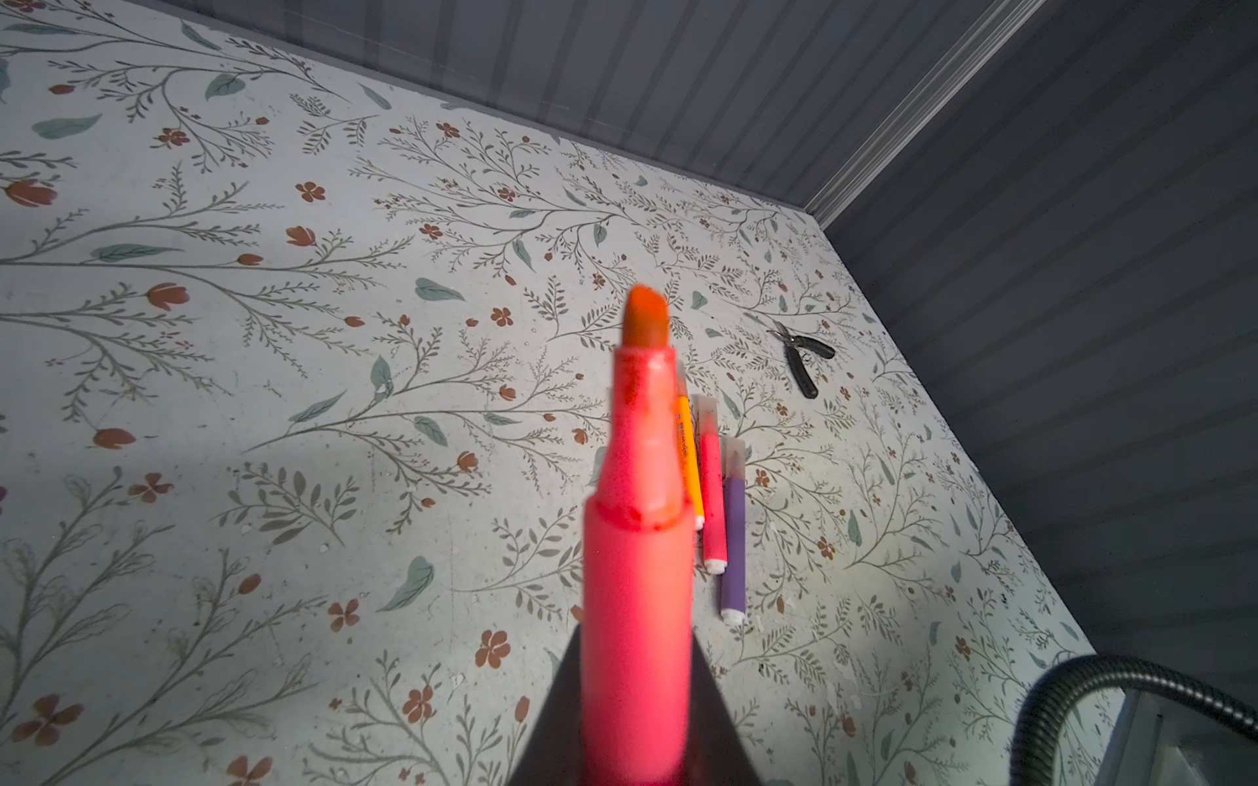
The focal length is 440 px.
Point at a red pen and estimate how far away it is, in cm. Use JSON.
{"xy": [639, 514], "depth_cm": 5.2}
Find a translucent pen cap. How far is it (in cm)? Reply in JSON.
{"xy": [736, 449], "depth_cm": 36.0}
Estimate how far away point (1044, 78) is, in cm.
56.6
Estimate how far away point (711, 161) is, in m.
0.645
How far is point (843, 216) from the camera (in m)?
0.790
